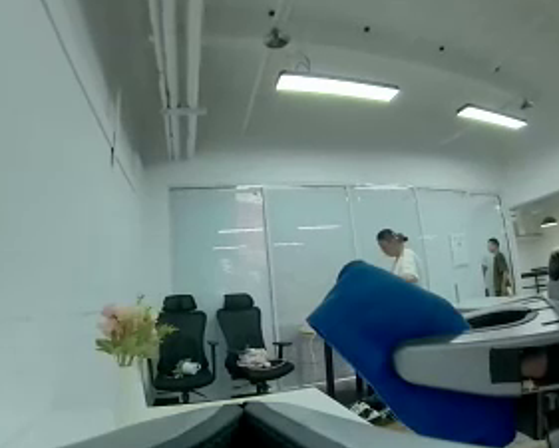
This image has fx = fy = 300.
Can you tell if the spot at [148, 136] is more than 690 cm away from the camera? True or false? false
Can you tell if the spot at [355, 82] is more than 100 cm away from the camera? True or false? true
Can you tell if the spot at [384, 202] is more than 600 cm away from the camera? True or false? false
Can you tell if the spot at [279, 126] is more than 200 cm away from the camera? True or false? true
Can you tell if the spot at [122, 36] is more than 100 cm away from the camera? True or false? true
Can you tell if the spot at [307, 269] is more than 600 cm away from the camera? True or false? false
